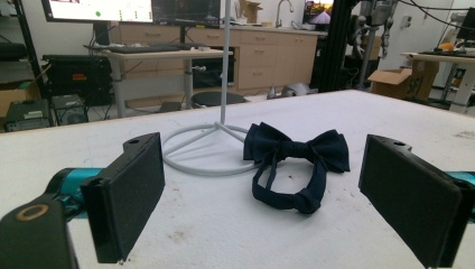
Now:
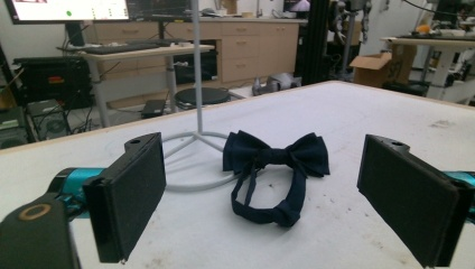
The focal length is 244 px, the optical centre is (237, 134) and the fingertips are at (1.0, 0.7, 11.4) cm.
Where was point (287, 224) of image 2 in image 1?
[307, 211]
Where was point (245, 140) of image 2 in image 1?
[267, 132]
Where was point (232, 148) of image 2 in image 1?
[253, 139]
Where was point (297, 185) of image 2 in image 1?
[318, 176]
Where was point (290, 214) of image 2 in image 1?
[312, 201]
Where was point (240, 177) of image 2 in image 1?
[260, 166]
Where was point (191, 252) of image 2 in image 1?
[212, 229]
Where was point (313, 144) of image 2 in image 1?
[334, 140]
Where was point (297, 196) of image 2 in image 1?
[318, 186]
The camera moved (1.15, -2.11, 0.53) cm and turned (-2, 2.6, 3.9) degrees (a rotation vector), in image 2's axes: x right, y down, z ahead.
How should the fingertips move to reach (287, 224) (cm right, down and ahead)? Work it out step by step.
Same point in image 1: (307, 211)
Lens distortion: small
Corrected for the turn = (307, 211) rotated by (2, -2.6, -3.9) degrees = (299, 196)
Disparity in y = 196 - 224 = -28 px
Pixels from centre = 196 - 134 = 62 px
Depth = (focal length · move down - pixels from centre · move ahead) / disparity = (244 · (-2.11) - 62 · 0.53) / (-28) = (-514.84 - 32.86) / (-28) = -547.7 / (-28) = 19.6 cm
Right of the camera = (x - centre x) · depth / focal length = (287 - 237) · 19.6 / 244 = 4.0 cm
Down from the camera = (y - centre y) · depth / focal length = (224 - 134) · 19.6 / 244 = 7.2 cm
Offset = (right, down, depth) - fingertips = (4.0, 7.2, 19.6) - (1.0, 0.7, 11.4) = (3.0, 6.5, 8.2) cm
Between the fingers? no
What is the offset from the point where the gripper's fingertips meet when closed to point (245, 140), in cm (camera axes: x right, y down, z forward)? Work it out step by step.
Same point in image 1: (267, 132)
Lens distortion: small
Corrected for the turn = (267, 132) rotated by (2, -2.6, -3.9) degrees = (255, 122)
Disparity in y = 122 - 140 = -18 px
Pixels from centre = 122 - 134 = -12 px
Depth = (focal length · move down - pixels from centre · move ahead) / disparity = (244 · (-2.11) - (-12) · 0.53) / (-18) = (-514.84 - (-6.36)) / (-18) = -508.48 / (-18) = 28.2 cm
Right of the camera = (x - centre x) · depth / focal length = (245 - 237) · 28.2 / 244 = 0.9 cm
Down from the camera = (y - centre y) · depth / focal length = (140 - 134) · 28.2 / 244 = 0.7 cm
Offset = (right, down, depth) - fingertips = (0.9, 0.7, 28.2) - (1.0, 0.7, 11.4) = (-0.1, 0.0, 16.8) cm
Between the fingers? no
